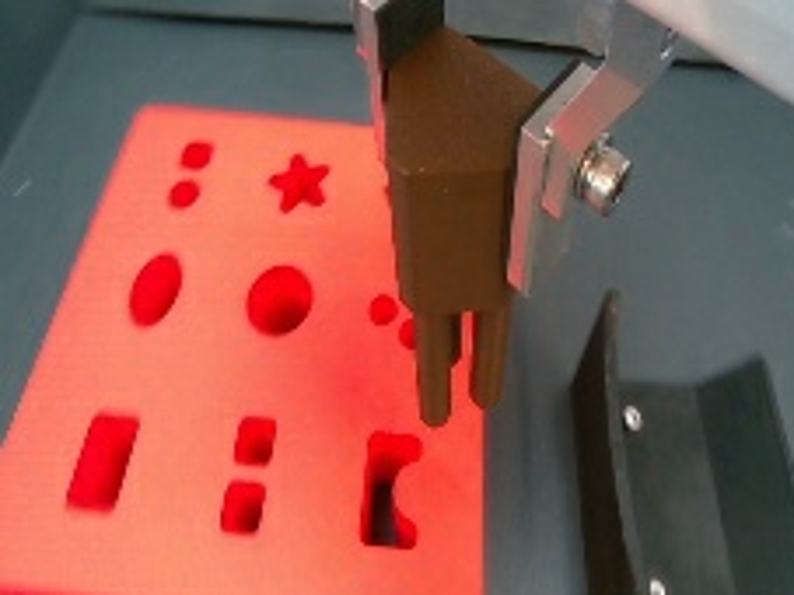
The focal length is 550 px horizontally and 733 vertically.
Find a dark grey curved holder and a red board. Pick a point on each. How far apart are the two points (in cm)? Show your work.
Dark grey curved holder: at (697, 516), depth ≈ 30.1 cm
Red board: at (215, 432), depth ≈ 26.3 cm
Difference across the image ≈ 25.6 cm
Depth difference = 30.1 - 26.3 = 3.8 cm
Straight-line distance = √(difference across the image² + depth difference²) = √(25.6² + 3.8²) = 25.9 cm
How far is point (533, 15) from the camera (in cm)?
46.8
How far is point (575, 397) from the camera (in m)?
0.33
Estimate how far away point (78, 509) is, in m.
0.25
